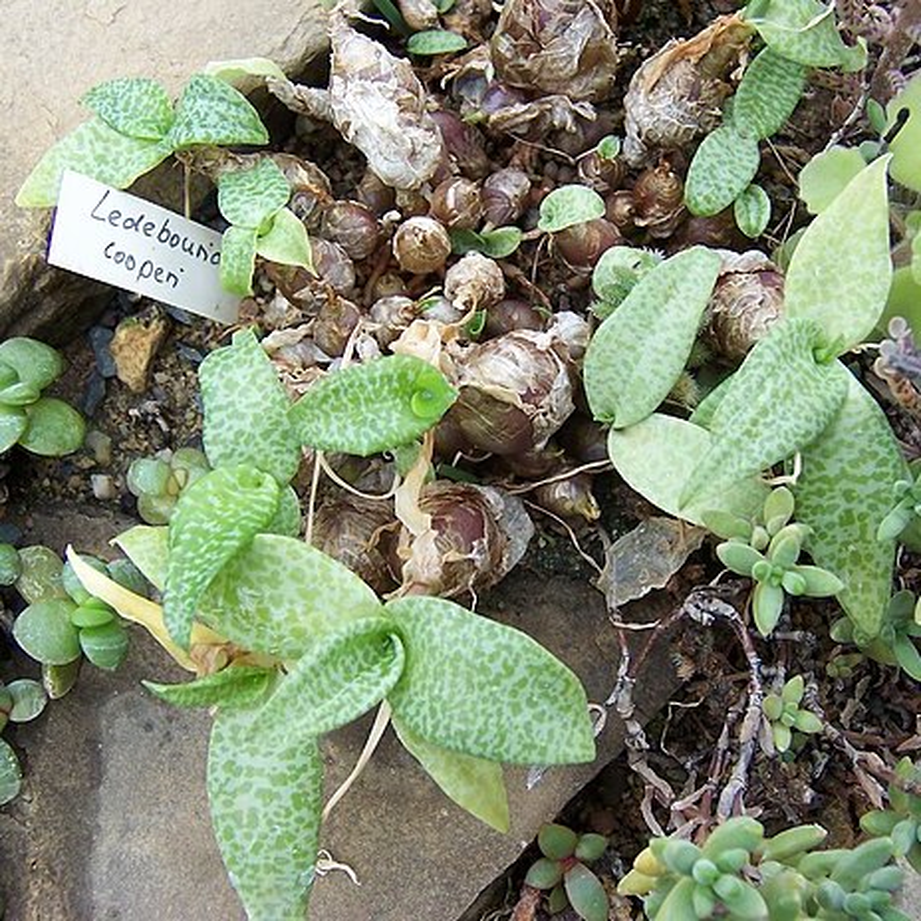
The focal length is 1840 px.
In terms of distance from the camera, does the rock at (137, 346) exceed the mottled green leaf at (852, 505)? Answer in JSON.
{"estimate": true}

How far does the camera sit from the fleshy succulent leaf at (487, 687) in centimeters? A rough figure will do. Answer in JSON.
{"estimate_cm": 46}

I'd like the distance from the camera to the green seedling at (771, 558). [centimeters] A rough figure will do. Answer in JSON.
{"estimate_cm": 46}

